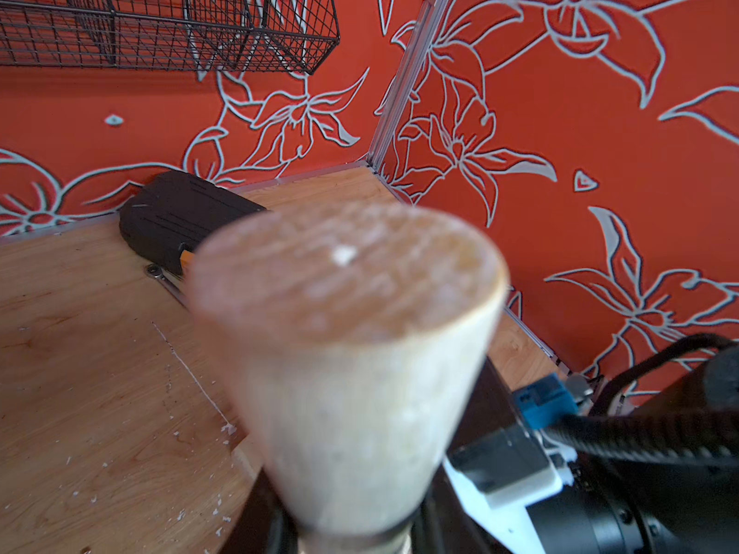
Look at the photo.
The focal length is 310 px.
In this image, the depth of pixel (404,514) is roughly 6.8 centimeters.
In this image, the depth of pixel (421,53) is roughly 69.5 centimeters.
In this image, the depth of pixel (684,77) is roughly 44.7 centimeters.
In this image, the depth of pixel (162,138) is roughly 46.8 centimeters.
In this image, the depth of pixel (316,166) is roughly 75.6 centimeters.
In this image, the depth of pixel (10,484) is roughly 28.7 centimeters.
